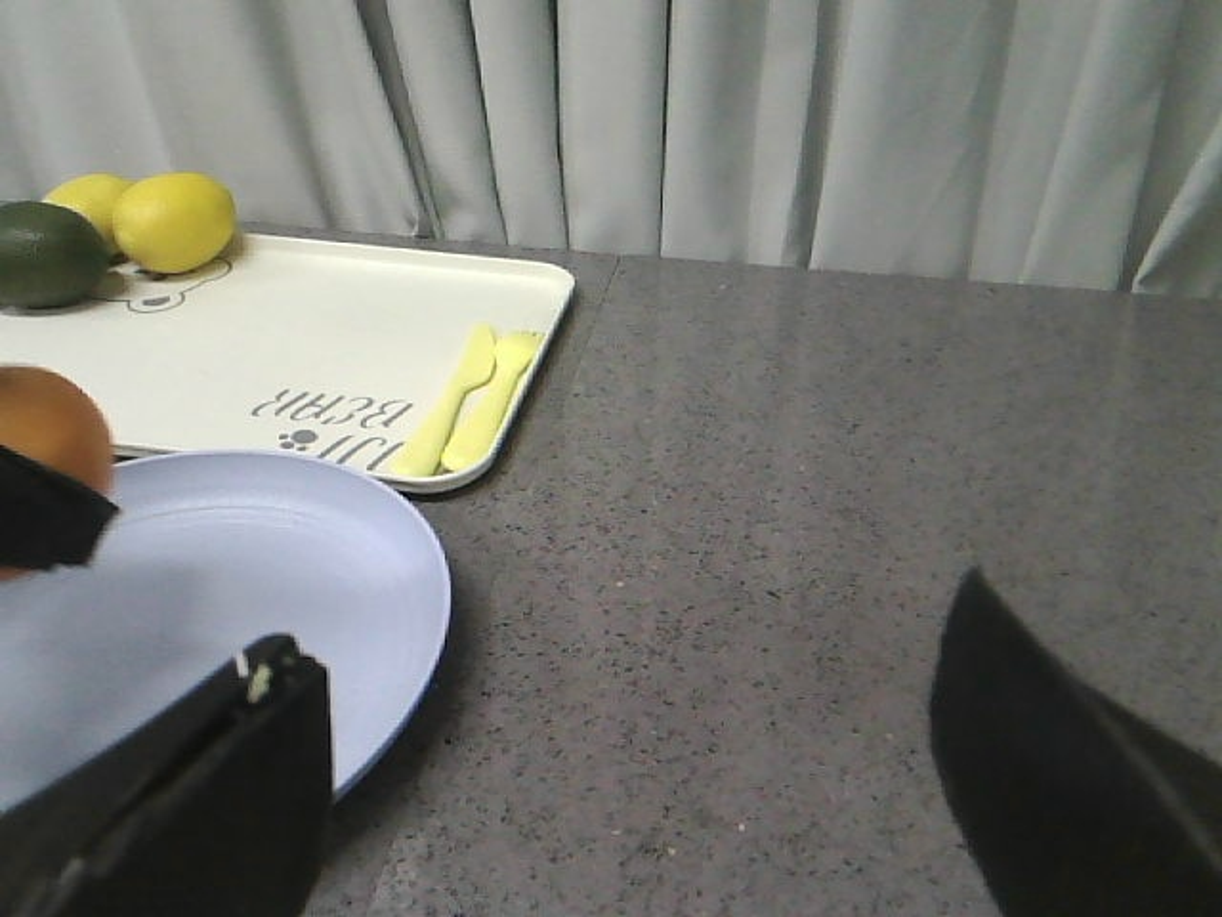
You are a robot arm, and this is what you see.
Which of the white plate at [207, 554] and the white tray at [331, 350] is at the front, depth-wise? white plate
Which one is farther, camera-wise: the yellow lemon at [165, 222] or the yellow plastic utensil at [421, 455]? yellow lemon
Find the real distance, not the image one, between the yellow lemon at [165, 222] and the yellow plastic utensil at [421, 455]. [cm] 28.9
